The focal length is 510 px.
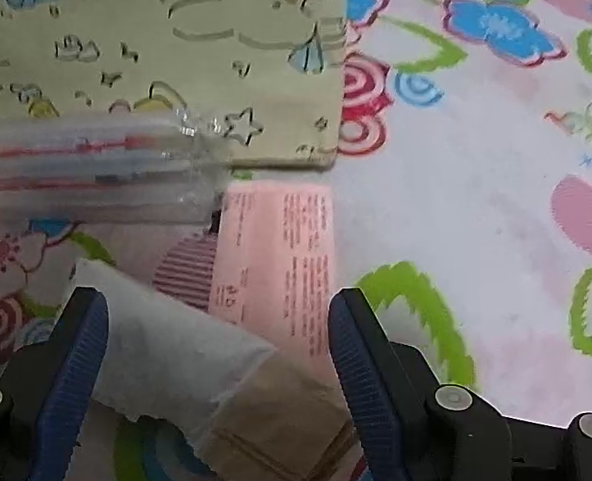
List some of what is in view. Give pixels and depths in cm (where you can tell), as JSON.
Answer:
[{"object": "clear plastic pack", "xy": [90, 169]}, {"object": "cream cartoon-print fabric box", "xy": [98, 21], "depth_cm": 13.5}, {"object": "pink leaflet", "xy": [278, 259], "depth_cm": 15.8}]

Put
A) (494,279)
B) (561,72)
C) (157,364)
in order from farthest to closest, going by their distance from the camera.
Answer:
1. (561,72)
2. (494,279)
3. (157,364)

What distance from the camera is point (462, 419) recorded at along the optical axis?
78 millimetres

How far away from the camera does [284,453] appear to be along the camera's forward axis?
0.374 feet

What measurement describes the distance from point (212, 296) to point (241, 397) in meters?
0.04

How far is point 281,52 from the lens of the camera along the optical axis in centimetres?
15.1

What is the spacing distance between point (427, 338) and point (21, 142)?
144mm

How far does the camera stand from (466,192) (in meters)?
0.19

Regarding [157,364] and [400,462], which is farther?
[157,364]

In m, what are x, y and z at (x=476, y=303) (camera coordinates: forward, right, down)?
(0.159, 0.060, 0.022)

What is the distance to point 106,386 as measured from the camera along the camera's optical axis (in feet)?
0.42

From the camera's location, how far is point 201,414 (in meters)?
0.12

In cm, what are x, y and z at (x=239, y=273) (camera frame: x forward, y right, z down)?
(15.6, -1.7, 1.0)

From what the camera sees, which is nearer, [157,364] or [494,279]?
[157,364]

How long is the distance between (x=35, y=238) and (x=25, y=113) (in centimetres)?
4.7

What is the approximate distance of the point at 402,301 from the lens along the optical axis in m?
0.16

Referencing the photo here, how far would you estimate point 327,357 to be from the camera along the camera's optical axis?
0.458 ft

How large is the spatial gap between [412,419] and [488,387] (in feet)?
0.24
